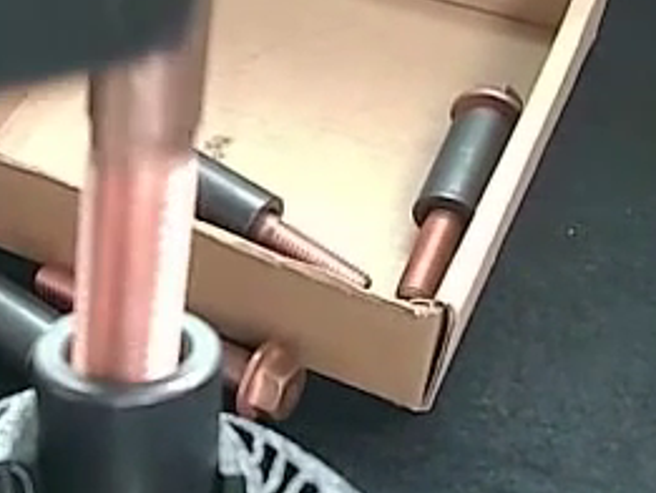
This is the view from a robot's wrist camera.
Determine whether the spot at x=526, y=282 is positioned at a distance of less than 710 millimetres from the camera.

Yes

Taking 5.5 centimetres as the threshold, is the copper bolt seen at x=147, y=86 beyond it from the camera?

Yes

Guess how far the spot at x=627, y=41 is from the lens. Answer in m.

0.374 metres, roughly.

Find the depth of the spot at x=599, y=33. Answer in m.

Its depth is about 0.375 metres.

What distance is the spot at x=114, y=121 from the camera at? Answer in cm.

The depth is 10.0 centimetres.

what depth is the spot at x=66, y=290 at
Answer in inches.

About 11.1 inches from the camera.

